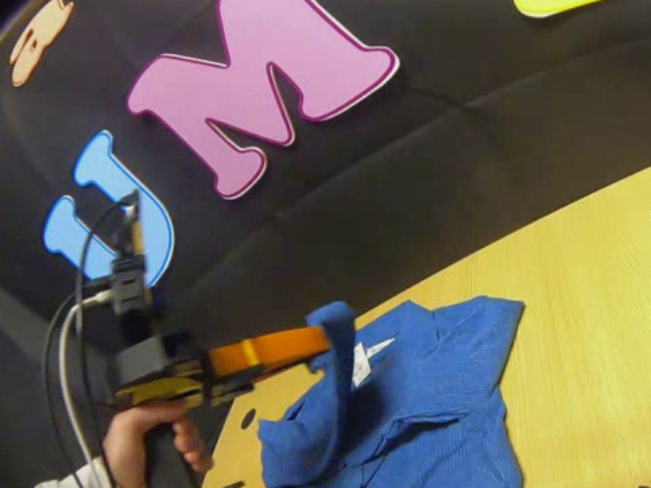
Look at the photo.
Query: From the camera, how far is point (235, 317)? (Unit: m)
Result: 0.876
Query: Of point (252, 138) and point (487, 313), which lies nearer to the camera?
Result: point (487, 313)
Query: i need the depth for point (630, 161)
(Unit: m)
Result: 0.497
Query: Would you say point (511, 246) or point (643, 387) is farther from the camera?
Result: point (511, 246)
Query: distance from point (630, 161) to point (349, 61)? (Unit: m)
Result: 0.420
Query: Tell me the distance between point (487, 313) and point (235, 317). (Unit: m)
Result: 0.561
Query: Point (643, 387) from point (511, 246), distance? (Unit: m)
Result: 0.367
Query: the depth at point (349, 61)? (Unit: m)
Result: 0.521
